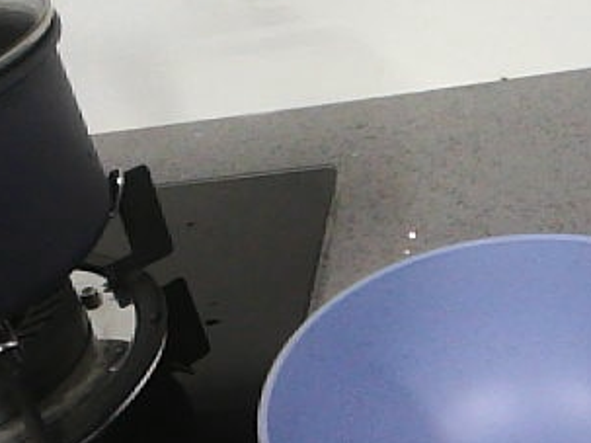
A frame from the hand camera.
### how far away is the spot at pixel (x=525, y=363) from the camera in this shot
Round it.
About 0.35 meters

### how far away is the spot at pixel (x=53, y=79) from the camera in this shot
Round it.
About 0.38 meters

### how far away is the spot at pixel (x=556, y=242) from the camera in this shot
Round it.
About 0.33 meters

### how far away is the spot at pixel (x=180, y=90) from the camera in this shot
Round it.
About 0.67 meters

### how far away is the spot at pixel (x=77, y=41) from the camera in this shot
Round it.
About 0.65 meters

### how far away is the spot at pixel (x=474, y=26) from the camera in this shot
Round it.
About 0.63 meters

